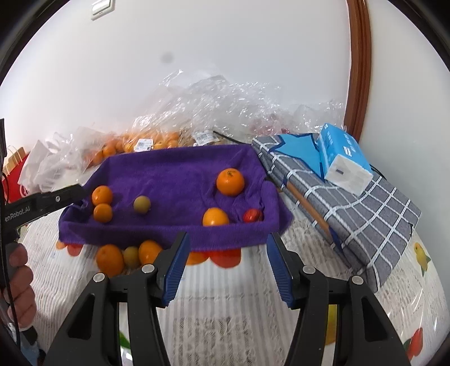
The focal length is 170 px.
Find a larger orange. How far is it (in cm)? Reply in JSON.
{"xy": [230, 182], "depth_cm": 25.1}
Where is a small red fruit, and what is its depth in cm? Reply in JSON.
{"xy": [252, 215], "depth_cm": 21.4}
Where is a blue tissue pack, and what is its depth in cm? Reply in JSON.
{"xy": [344, 162], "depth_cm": 22.8}
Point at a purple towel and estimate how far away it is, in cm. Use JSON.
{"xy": [174, 180], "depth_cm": 30.2}
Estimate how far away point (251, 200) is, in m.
0.25
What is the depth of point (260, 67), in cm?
38.2
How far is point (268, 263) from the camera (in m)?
0.19
